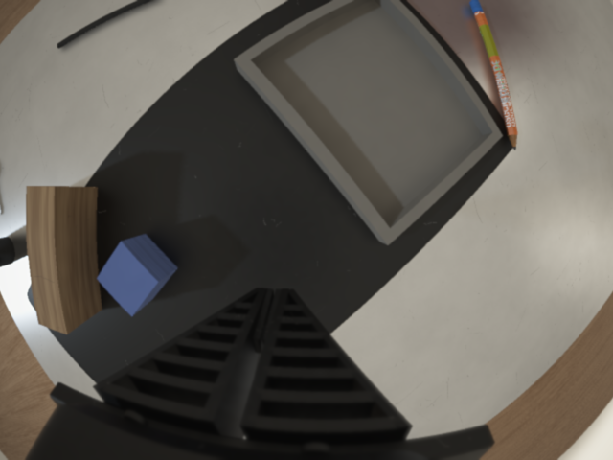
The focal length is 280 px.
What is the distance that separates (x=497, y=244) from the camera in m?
0.196

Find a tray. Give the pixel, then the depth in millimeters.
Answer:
[374,106], 172 millimeters

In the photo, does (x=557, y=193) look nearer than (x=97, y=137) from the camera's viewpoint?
No

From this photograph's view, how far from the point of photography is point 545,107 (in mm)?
186

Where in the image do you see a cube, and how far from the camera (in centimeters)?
(136,272), 14.3 centimeters

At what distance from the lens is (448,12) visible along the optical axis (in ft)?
0.556

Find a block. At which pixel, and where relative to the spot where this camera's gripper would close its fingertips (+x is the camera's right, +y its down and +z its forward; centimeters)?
[62, 254], offset (-14.2, -0.9, 2.8)

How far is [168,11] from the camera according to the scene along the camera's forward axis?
0.504 ft

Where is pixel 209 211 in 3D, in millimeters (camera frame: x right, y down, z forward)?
(-63, -12, 175)

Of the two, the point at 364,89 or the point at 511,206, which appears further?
the point at 511,206

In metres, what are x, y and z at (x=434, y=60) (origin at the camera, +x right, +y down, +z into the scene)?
(0.092, -0.126, 0.167)

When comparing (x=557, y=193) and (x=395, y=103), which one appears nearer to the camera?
(x=395, y=103)

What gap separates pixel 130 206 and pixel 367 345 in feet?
0.651

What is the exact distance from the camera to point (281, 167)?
0.577ft

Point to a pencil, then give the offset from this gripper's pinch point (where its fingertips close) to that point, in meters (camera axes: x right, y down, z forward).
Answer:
(496, 72), offset (0.169, -0.158, 0.069)

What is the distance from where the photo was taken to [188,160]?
0.170 m

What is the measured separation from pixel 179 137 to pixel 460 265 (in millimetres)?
224

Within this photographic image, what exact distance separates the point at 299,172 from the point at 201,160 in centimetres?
6.5

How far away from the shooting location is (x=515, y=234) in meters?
0.197

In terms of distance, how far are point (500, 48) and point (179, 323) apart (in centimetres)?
35.6

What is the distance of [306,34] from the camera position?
0.533 feet
